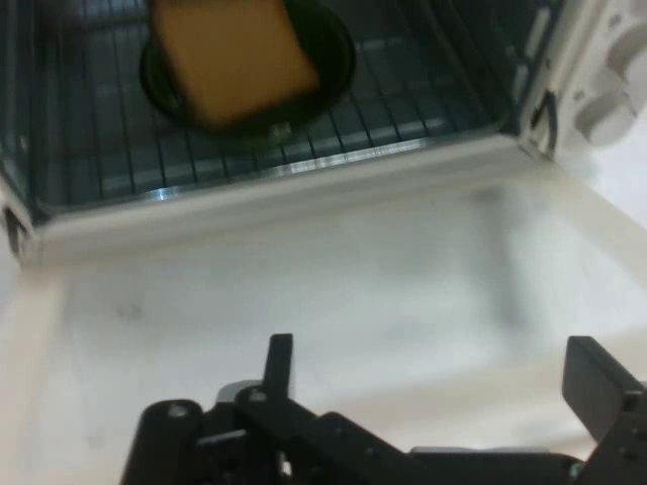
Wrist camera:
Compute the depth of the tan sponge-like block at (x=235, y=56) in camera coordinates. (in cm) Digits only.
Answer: 46.7
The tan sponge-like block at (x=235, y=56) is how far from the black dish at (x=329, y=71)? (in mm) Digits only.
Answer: 73
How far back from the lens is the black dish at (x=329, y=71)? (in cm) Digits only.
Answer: 48.0
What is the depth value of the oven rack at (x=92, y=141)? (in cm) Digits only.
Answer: 51.6
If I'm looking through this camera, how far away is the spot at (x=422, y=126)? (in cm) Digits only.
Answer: 52.8
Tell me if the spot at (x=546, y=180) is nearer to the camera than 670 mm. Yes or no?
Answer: Yes.
